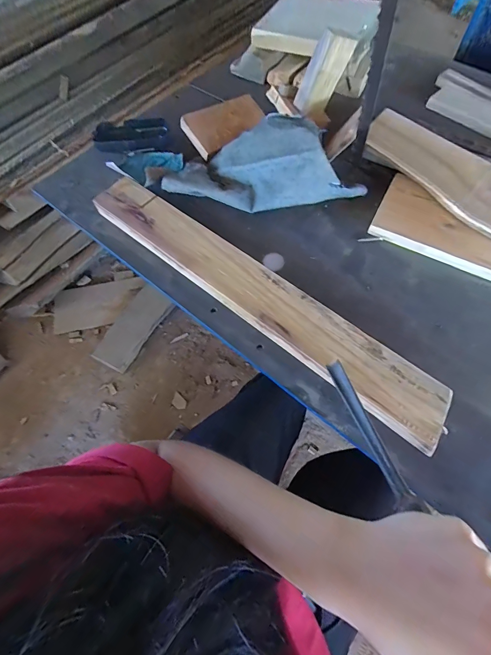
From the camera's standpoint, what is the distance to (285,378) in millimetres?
363

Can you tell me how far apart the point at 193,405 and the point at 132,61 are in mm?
1242

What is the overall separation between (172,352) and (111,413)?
0.883ft

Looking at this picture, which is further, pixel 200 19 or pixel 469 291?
pixel 200 19

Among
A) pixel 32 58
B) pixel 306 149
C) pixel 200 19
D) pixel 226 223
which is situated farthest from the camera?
pixel 200 19

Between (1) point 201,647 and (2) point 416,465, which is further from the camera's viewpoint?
(2) point 416,465

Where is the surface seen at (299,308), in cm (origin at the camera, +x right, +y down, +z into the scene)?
(5.6, -2.0, 36.4)

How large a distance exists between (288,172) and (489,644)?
0.417 meters

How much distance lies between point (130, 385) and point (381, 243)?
37.01 inches

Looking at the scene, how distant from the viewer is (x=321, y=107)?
0.495 m

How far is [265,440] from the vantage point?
59.0 cm

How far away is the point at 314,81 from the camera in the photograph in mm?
464

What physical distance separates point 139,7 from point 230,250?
134.2cm

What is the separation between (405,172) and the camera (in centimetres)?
44.2

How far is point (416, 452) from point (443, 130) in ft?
1.470

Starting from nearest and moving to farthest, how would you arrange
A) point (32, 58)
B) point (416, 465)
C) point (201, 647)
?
point (201, 647) → point (416, 465) → point (32, 58)

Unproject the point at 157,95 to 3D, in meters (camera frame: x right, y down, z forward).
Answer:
(-0.343, -0.906, 1.355)

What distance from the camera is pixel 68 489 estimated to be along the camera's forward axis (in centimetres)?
21.6

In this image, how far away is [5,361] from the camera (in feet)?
3.826

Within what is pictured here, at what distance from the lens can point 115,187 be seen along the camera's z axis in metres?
0.453

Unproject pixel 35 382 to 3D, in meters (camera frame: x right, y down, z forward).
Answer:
(-0.720, 0.190, 1.187)

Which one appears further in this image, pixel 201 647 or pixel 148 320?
pixel 148 320

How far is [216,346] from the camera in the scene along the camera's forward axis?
46.29 inches
